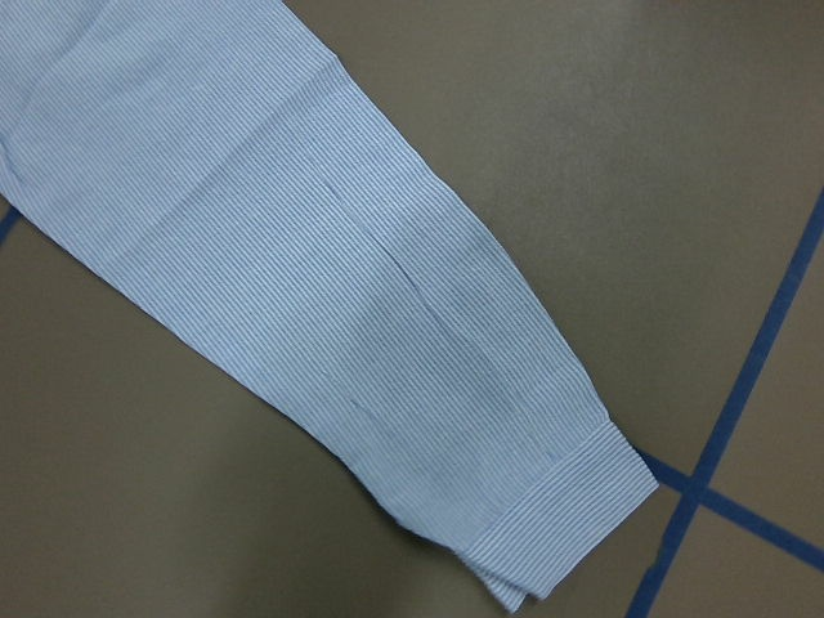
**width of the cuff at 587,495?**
Around 43 millimetres

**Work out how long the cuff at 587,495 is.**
Around 95 millimetres

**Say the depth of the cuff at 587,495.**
Around 310 millimetres

